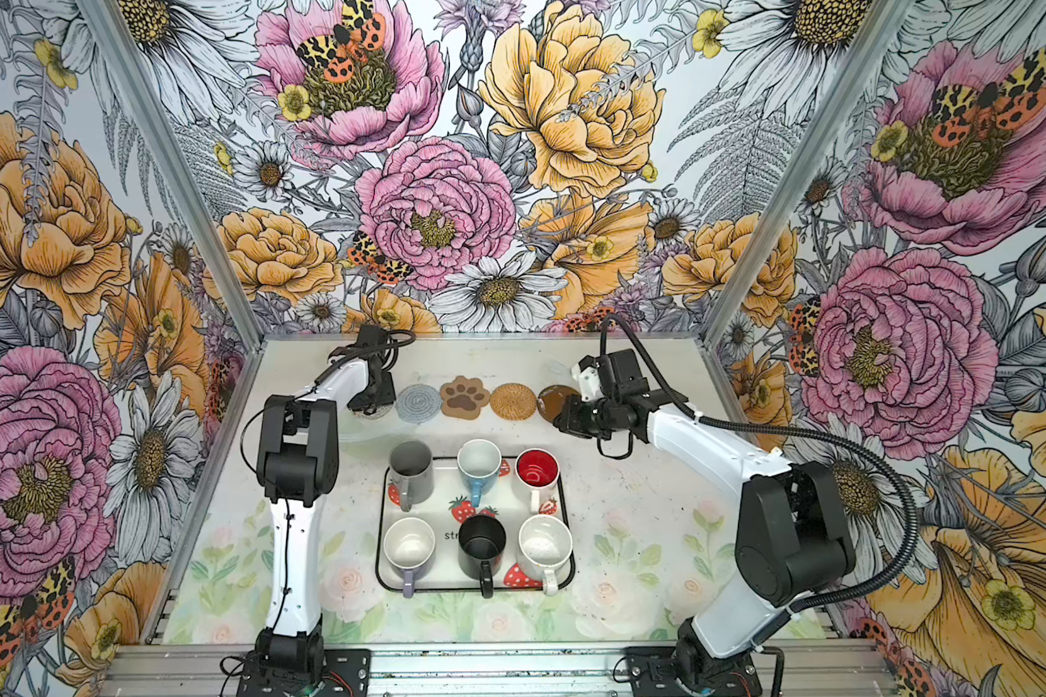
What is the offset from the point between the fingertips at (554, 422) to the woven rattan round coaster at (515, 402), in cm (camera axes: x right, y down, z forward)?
-5.7, -3.0, 18.1
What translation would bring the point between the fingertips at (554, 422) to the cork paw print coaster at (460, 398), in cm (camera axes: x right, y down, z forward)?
-18.4, -3.8, 18.8
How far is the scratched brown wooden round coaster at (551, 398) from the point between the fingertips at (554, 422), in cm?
19.5
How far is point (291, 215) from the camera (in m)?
1.025
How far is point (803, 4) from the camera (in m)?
0.759
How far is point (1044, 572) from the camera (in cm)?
55.8
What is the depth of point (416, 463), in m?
0.896
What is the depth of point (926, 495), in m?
0.701
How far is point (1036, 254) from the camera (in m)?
0.569
